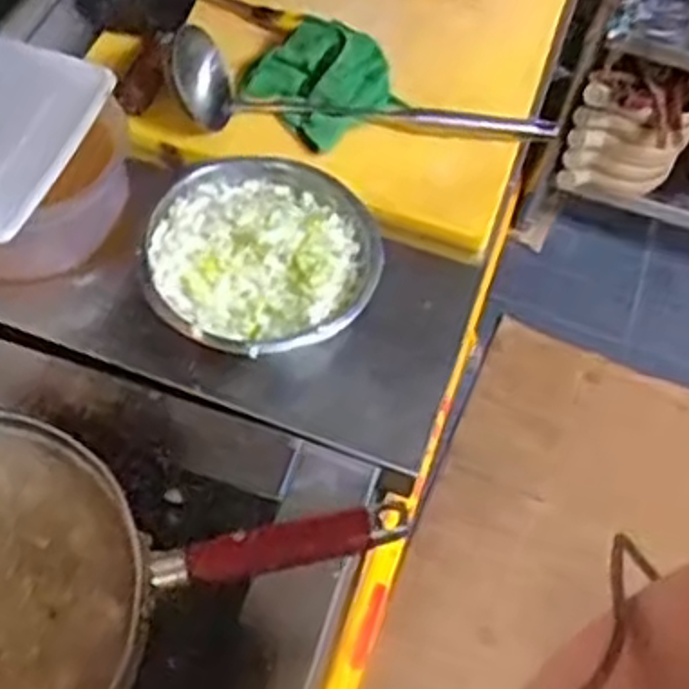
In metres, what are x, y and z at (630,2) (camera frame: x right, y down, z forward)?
(0.378, -0.452, 1.413)

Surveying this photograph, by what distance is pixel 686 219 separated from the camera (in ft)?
5.777

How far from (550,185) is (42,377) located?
1.117m

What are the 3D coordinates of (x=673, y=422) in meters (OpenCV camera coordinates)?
(0.500, 0.116, 1.688)

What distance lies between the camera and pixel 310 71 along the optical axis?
91.3 cm

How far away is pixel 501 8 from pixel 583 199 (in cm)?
72.1

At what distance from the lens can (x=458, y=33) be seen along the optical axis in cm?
110.8

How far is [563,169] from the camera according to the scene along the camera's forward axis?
1.671 m

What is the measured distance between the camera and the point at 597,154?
162.4 centimetres

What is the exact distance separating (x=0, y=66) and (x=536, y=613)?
1031 mm

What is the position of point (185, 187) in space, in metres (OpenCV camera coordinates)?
(-0.126, -0.125, 0.837)

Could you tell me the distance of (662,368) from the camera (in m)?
1.751

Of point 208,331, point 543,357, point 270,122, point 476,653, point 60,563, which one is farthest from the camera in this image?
point 543,357

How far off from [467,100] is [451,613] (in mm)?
694

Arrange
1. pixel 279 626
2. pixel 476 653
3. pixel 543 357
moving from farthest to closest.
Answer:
pixel 543 357, pixel 476 653, pixel 279 626

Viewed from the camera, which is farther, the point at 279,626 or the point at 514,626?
the point at 514,626

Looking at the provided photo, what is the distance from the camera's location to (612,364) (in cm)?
173.0

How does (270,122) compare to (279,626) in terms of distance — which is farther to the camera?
(270,122)

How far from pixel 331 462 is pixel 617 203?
1.121 meters

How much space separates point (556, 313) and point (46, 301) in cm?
106.6

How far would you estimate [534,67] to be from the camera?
1158 mm

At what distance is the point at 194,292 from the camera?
31.42 inches
